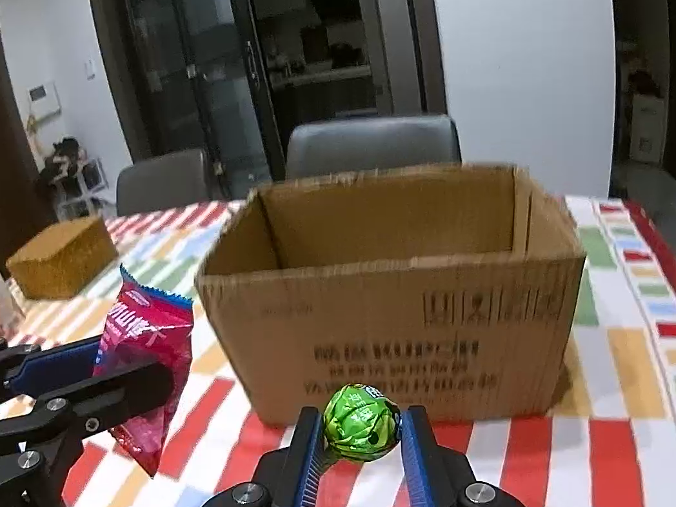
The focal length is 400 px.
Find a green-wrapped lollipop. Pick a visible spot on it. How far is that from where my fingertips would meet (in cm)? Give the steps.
Where the fingertips would meet: pixel (365, 421), depth ≈ 12.9 cm
Green-wrapped lollipop: pixel (360, 420), depth ≈ 11.4 cm
Forward = object depth − fingertip depth = 11.4 − 12.9 = -1.5 cm
Right of the fingertips ≈ -0.2 cm
Down from the fingertips ≈ -0.5 cm
Total distance = √(forward² + right² + down²) = √((-1.5)² + (-0.2)² + (-0.5)²) = 1.6 cm
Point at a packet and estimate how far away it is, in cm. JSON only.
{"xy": [150, 344], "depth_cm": 13.0}
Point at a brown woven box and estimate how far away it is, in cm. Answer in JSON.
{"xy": [63, 257], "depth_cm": 55.3}
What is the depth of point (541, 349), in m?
0.232
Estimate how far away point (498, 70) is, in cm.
107.2
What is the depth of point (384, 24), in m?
1.239
